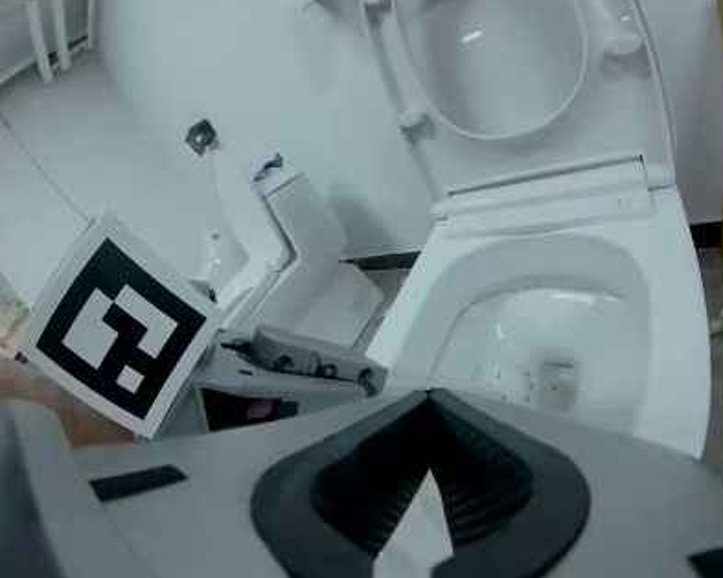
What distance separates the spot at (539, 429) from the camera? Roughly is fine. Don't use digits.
sixty-seven millimetres
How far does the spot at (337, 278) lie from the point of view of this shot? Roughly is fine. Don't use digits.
one thousand ninety millimetres
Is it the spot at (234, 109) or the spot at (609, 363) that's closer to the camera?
the spot at (609, 363)
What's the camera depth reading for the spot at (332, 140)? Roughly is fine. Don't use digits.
nine hundred thirty-two millimetres
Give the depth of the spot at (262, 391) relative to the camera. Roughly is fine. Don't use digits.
one hundred forty-nine millimetres
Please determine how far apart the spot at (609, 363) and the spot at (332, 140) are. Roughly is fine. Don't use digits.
one thousand twenty-two millimetres
